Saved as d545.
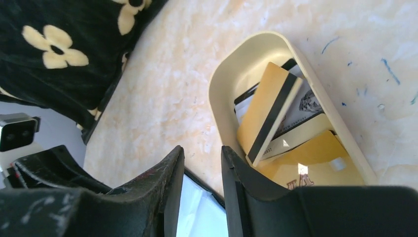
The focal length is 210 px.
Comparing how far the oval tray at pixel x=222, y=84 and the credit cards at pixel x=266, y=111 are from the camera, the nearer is the credit cards.
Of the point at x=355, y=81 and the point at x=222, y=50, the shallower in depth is the point at x=355, y=81.
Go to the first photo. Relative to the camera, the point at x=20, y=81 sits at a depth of 18.3 inches.
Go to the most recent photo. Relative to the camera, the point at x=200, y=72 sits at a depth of 12.7 inches.
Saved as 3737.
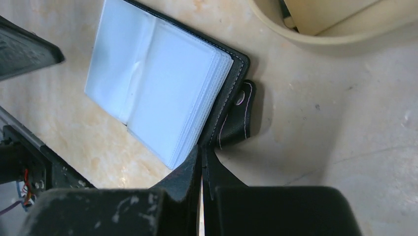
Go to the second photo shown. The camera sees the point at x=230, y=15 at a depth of 5.3 inches.
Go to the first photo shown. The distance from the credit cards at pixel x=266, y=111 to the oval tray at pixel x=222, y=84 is 2.9 inches.
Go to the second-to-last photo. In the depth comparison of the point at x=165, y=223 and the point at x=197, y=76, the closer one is the point at x=165, y=223.
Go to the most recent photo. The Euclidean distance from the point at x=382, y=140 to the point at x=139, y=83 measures 6.3 inches.
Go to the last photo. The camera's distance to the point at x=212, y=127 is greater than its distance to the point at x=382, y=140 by 1.6 inches.
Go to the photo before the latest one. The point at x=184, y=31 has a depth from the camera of 14.7 inches.
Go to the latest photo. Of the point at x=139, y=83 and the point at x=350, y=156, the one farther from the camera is the point at x=139, y=83.
